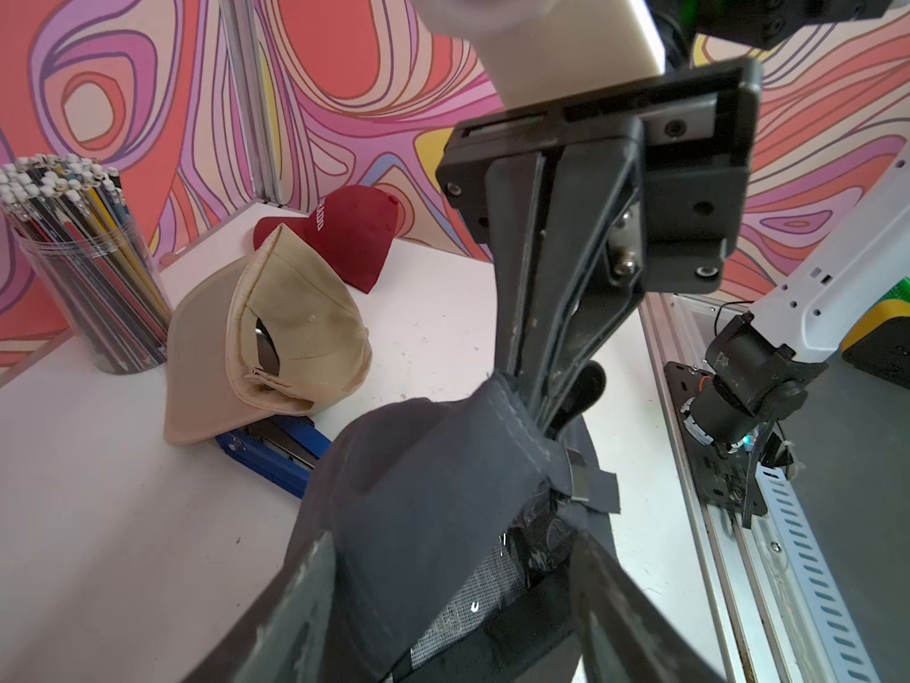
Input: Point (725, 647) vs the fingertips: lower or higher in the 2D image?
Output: lower
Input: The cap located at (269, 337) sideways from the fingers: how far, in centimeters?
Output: left 19.8 cm
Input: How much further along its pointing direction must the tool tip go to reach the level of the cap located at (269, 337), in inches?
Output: 12.4 in
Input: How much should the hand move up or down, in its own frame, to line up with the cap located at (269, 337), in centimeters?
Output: down 10.6 cm
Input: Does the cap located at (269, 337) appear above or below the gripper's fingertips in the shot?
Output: above
